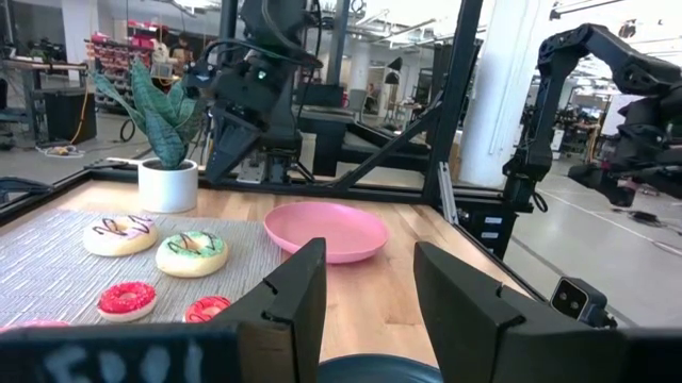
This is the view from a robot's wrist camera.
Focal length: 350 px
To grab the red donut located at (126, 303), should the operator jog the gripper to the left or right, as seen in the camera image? left
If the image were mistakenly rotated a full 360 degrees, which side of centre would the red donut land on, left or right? left
